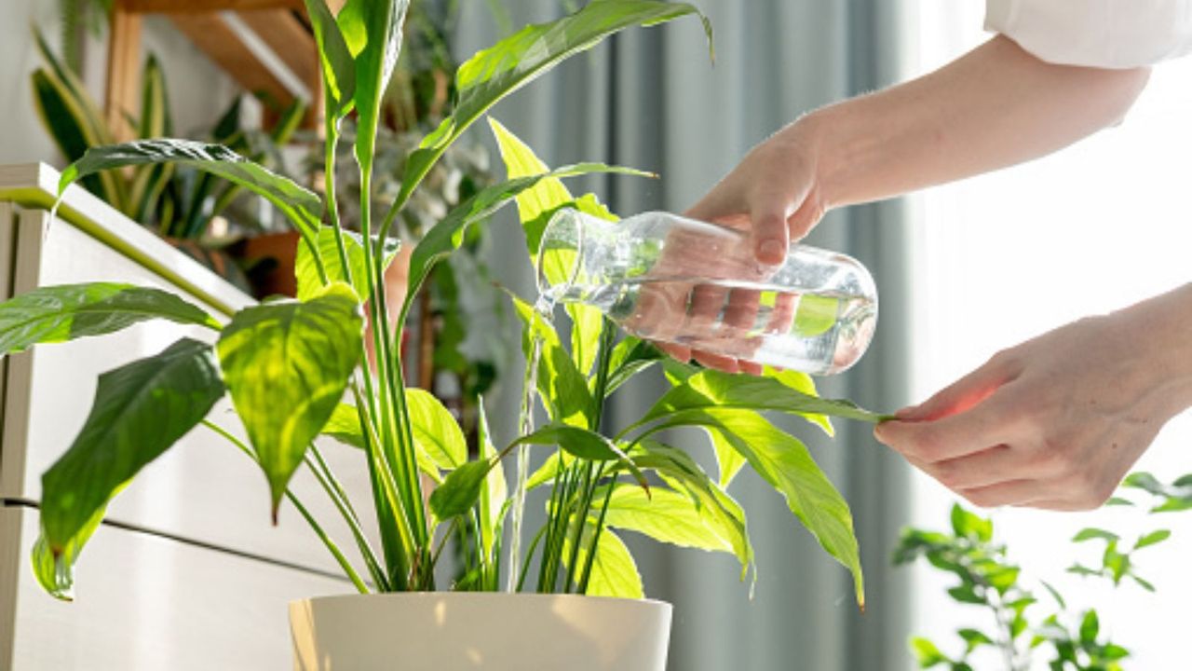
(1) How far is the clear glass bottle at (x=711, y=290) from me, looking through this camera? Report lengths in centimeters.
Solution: 119.3 centimeters
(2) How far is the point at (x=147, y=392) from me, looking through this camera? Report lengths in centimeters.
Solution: 86.2 centimeters
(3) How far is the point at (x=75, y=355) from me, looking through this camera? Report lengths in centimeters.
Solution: 131.4 centimeters
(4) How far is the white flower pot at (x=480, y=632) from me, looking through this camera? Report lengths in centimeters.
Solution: 98.5 centimeters
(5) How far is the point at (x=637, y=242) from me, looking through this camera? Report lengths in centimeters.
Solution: 117.5 centimeters
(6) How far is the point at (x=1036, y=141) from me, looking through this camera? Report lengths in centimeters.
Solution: 141.0 centimeters
